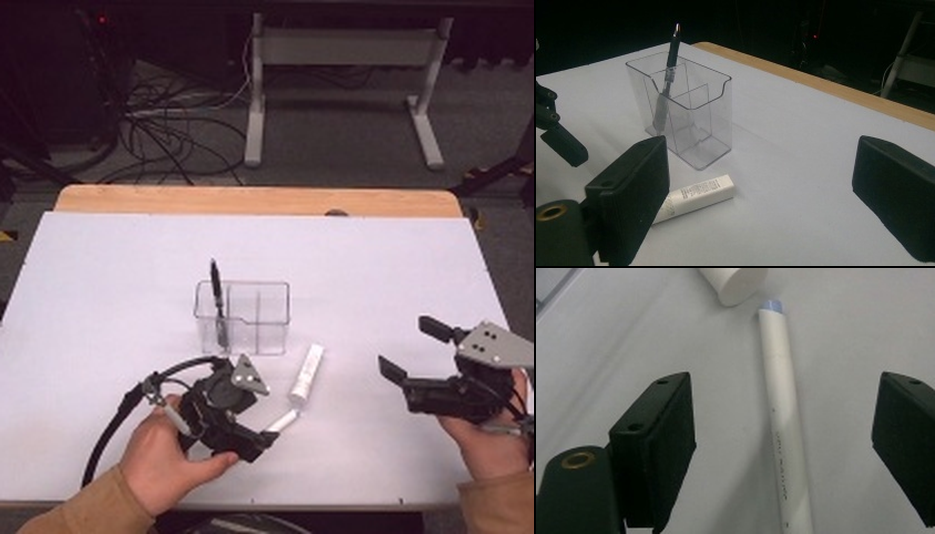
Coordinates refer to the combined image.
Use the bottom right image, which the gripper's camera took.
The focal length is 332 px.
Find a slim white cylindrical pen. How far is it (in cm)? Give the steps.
Position in the image: (787, 458)
Endpoints: (775, 449), (802, 446)
Size in pixels = sqrt((802 - 775)^2 + (449 - 446)^2) = 27 px
Real size: about 1.2 cm
Distance from the camera = focal length * real size / size in pixels = 332 * 1.2 / 27 = 14.8 cm
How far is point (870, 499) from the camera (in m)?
0.146
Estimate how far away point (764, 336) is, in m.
0.149
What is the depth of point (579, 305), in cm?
15.6
